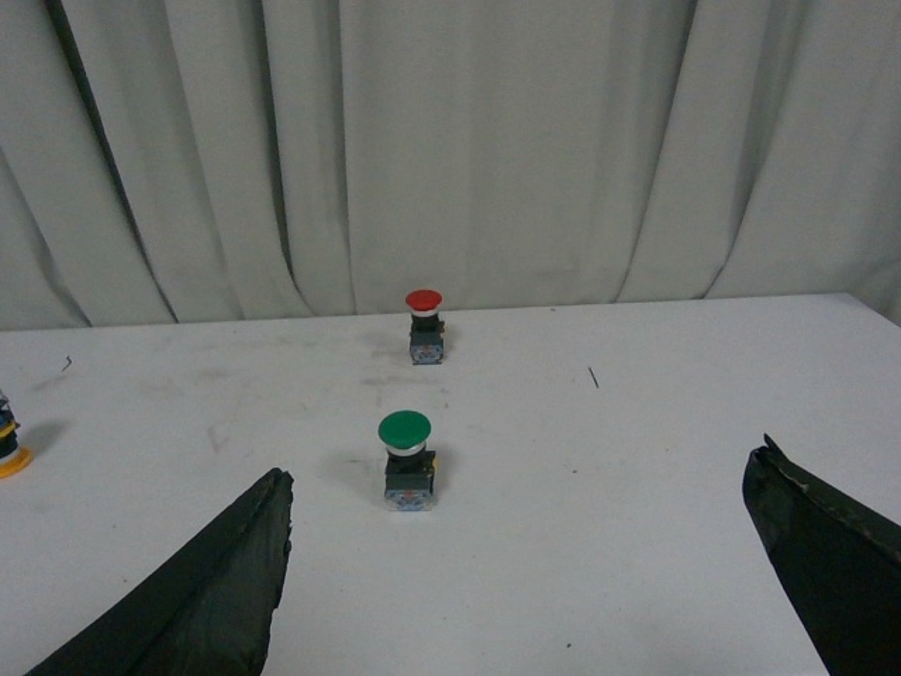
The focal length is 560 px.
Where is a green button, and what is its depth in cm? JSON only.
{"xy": [404, 428], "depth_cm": 40.4}
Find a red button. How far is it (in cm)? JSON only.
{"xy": [424, 299], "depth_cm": 58.1}
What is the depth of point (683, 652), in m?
0.333
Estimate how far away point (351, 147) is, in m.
0.573
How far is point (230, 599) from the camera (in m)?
0.077
